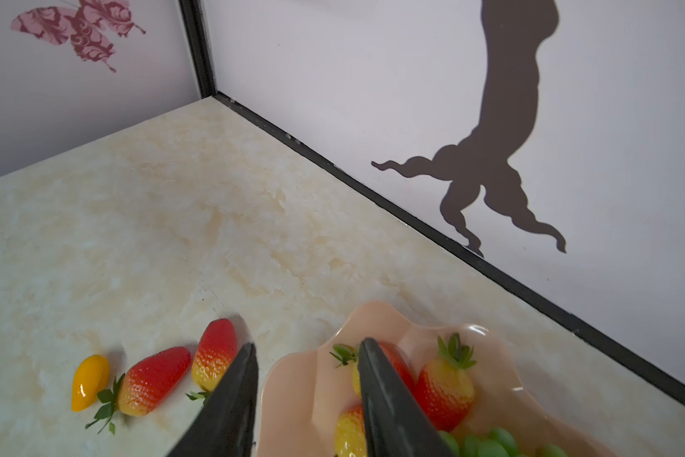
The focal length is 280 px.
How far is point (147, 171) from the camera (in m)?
0.467
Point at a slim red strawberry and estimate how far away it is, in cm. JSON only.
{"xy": [444, 393], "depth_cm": 21.4}
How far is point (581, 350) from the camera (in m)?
0.298
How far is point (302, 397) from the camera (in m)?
0.220
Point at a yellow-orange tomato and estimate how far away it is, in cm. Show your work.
Pixel: (91, 376)
Edges: (73, 380), (105, 386)
Apparent span = √((105 − 73)² + (386 − 380)²) = 33 px
Physical span ≈ 2.7 cm
Distance = focal length × physical span / apparent span = 280 × 2.7 / 33 = 22.9 cm
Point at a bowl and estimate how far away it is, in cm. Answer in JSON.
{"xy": [306, 393], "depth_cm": 22.3}
